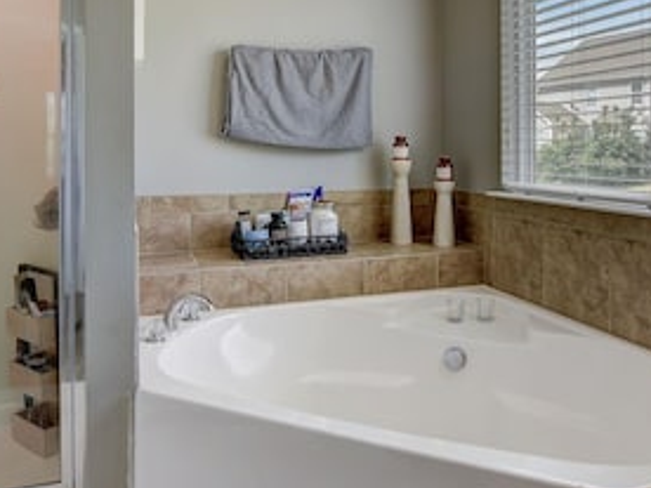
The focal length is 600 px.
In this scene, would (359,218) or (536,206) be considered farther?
(359,218)

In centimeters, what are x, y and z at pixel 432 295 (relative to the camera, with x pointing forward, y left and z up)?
(241, -42, -18)

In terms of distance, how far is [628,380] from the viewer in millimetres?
1796

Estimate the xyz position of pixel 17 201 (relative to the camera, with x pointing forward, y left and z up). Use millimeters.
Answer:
(2201, 1099, 170)

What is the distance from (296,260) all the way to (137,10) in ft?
3.66

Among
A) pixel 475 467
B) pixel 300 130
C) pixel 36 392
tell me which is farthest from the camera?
pixel 300 130

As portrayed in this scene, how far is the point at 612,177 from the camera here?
6.46 ft

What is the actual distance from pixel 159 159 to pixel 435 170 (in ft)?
4.19

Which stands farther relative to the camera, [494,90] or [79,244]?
[494,90]

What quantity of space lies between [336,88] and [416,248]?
0.80 metres

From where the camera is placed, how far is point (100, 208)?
5.31 ft

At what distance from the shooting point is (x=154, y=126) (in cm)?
253

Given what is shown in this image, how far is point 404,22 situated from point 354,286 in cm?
130

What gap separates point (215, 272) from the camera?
2.26 metres

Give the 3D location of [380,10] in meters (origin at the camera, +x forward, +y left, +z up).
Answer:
(2.72, -0.27, 1.12)

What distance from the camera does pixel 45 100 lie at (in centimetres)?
204

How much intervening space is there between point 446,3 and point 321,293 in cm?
150

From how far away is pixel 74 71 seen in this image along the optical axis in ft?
5.91

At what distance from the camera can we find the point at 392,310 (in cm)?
233

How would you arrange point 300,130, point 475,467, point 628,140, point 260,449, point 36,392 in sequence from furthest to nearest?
point 300,130 > point 36,392 > point 628,140 > point 260,449 > point 475,467

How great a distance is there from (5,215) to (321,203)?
1206 millimetres

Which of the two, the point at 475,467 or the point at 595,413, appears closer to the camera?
the point at 475,467

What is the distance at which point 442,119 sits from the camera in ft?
9.45
